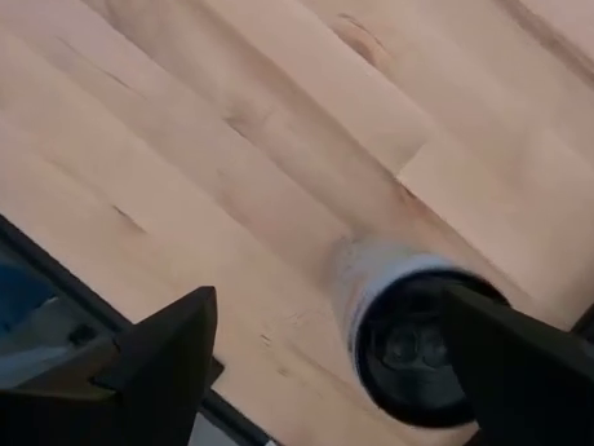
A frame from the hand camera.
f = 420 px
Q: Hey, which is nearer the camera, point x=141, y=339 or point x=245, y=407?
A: point x=141, y=339
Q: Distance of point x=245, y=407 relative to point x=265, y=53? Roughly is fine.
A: 245mm
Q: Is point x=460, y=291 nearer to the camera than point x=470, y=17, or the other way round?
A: point x=460, y=291
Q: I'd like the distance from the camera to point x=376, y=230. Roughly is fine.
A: 286mm
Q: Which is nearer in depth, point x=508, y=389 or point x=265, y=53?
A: point x=508, y=389
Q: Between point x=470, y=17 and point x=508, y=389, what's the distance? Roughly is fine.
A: 272mm
